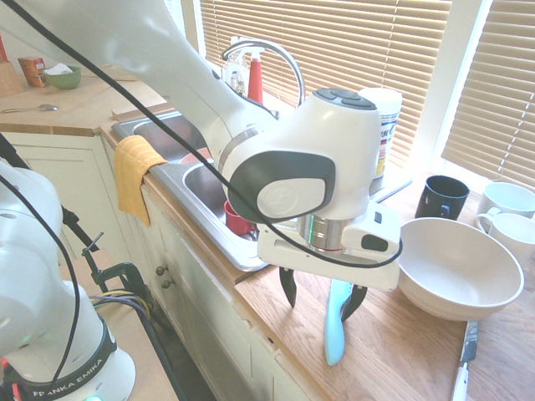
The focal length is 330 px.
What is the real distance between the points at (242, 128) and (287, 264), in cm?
21.6
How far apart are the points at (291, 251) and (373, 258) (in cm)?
10.9
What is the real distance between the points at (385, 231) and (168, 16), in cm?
31.7
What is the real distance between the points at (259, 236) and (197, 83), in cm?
21.6
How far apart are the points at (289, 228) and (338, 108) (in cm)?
18.3
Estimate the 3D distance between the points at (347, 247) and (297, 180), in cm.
13.2
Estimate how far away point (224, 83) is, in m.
0.38
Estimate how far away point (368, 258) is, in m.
0.42
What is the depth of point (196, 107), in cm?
37.3
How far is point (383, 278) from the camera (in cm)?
43.0
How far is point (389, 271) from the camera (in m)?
0.42
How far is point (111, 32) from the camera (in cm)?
22.3
